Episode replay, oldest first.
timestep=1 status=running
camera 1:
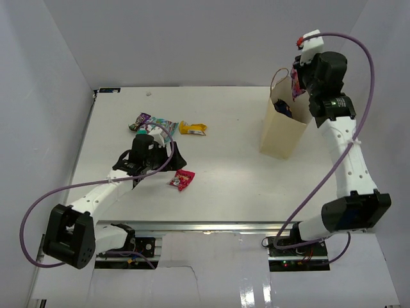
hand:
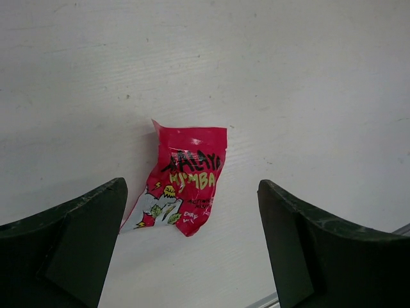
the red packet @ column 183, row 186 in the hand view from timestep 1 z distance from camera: 195mm.
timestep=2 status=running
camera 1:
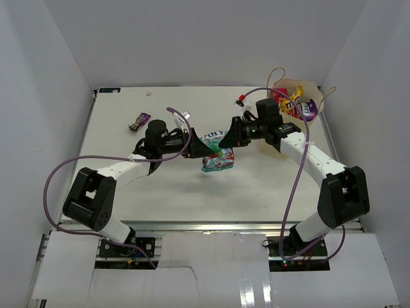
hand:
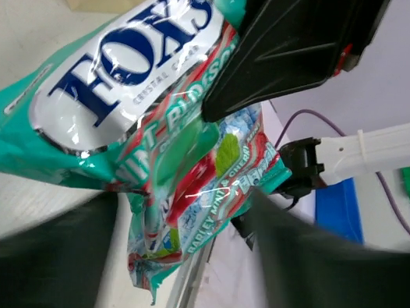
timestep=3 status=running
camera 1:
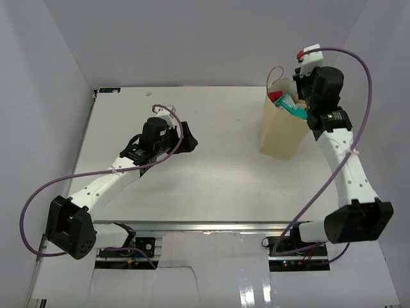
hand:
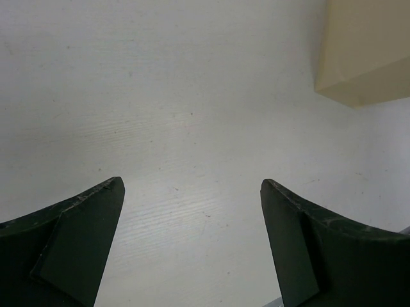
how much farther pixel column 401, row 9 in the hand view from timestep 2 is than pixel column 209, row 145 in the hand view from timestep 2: 416mm.
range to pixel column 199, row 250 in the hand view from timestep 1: 242mm.
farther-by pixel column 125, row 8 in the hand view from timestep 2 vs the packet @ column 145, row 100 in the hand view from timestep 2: 304mm.
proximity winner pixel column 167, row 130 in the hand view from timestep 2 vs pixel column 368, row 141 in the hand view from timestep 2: Pixel column 167, row 130 in the hand view from timestep 2.
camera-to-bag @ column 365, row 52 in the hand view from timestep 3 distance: 350mm.
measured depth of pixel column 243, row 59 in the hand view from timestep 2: 137mm.
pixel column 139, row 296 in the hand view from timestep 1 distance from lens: 227mm.
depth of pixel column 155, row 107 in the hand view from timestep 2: 106mm.
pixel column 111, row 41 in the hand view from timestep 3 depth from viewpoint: 291mm.
